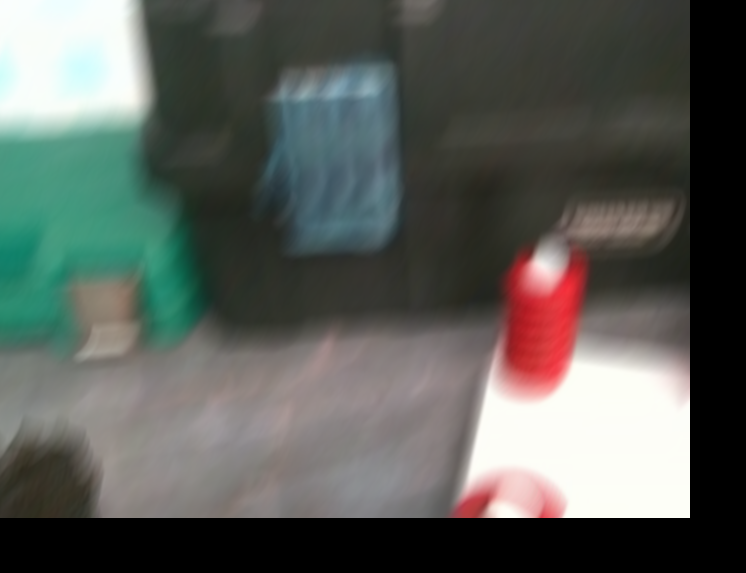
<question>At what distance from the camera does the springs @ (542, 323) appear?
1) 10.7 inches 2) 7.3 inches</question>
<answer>1</answer>
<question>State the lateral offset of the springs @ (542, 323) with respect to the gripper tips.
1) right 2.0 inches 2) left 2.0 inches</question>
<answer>1</answer>
